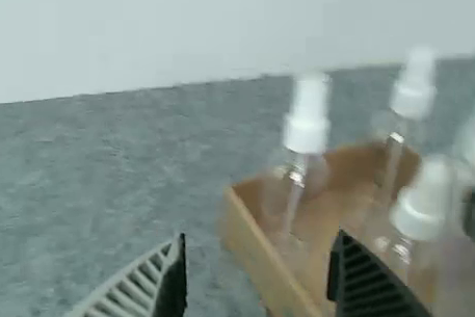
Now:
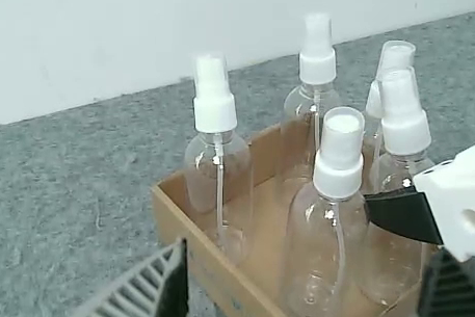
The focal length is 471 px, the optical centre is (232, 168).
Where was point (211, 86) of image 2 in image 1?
[307, 110]
